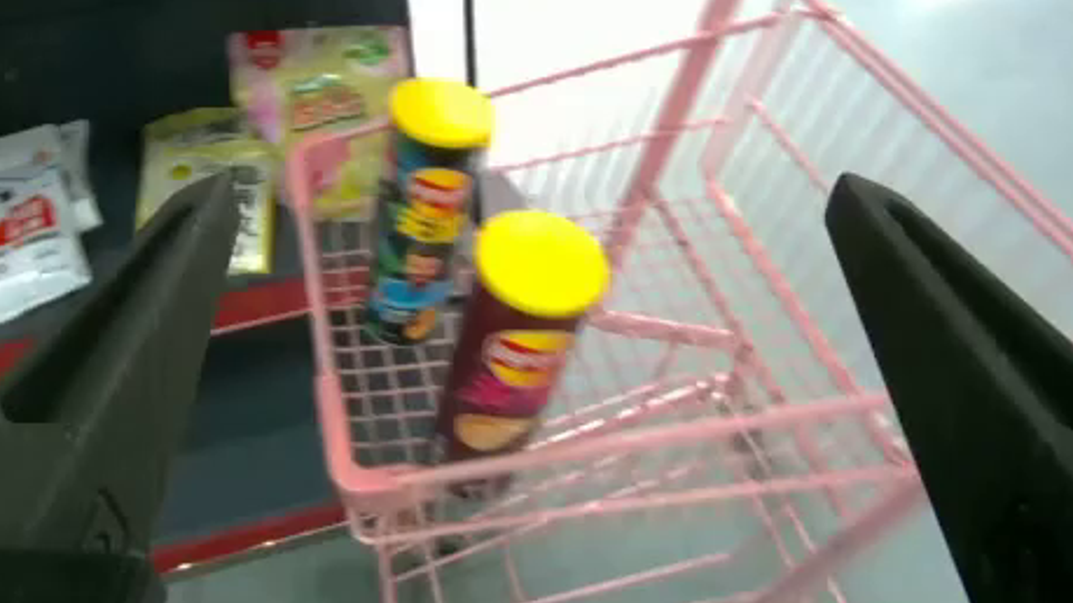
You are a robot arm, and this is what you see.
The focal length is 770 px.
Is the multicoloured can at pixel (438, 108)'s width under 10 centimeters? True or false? True.
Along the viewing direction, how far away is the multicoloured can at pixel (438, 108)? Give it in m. 0.468 meters.
